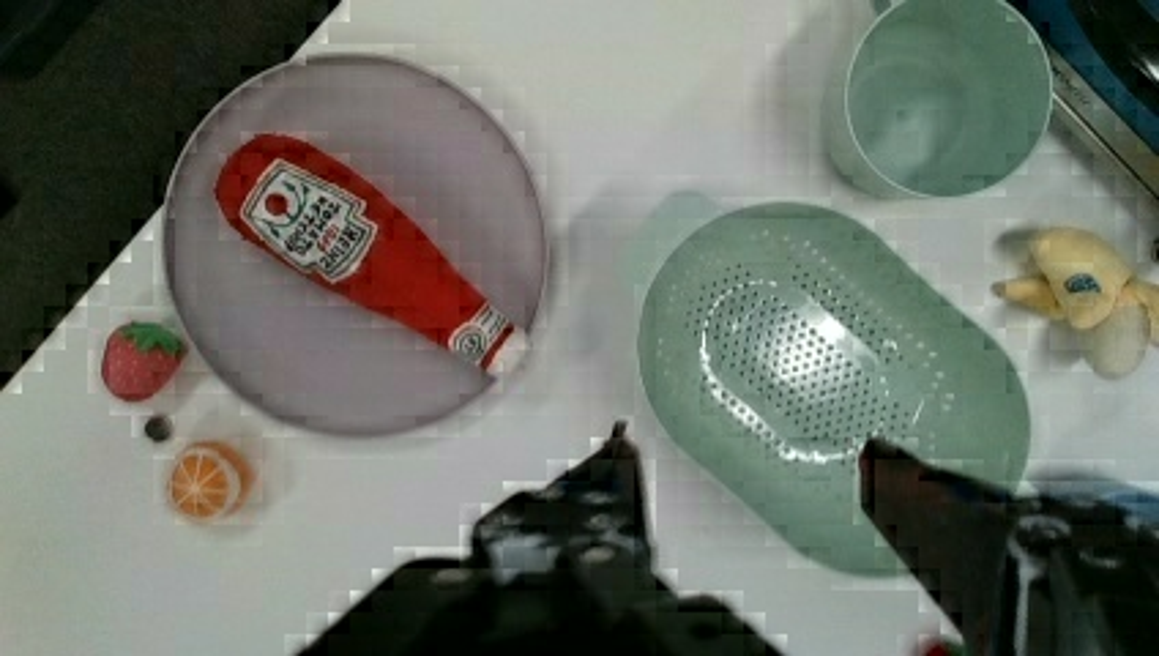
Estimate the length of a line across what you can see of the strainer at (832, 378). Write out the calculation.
Actual size: about 18.0 cm
Edge pixels: (734, 490), (921, 280)
Apparent size = sqrt((921 - 734)^2 + (490 - 280)^2) = 281 px
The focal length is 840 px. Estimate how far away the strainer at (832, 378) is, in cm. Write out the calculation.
Depth = focal length * actual size / apparent size = 840 * 18.0 / 281 = 53.8 cm
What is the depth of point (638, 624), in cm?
8.6
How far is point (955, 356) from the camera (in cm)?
53.6
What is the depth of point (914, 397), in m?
0.551
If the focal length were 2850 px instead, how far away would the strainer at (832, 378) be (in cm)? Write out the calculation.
Depth = focal length * actual size / apparent size = 2850 * 18.0 / 281 = 182.6 cm
